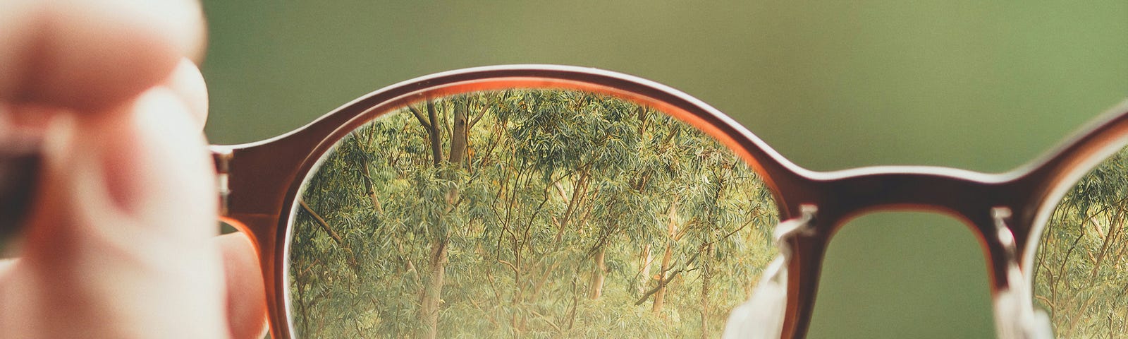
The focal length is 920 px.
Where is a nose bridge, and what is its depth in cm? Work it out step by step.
Location: (917, 197)
Edges: (806, 192), (1014, 206)
Size in pixels = sqrt((1014 - 806)^2 + (206 - 192)^2) = 208 px
Actual size ≈ 1.9 cm
Distance from the camera = focal length * actual size / size in pixels = 920 * 1.9 / 208 = 8.4 cm
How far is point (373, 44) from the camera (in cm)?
11.5
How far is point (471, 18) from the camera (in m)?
0.112
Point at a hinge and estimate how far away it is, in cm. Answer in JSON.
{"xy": [223, 175], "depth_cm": 8.2}
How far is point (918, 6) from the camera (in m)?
0.101
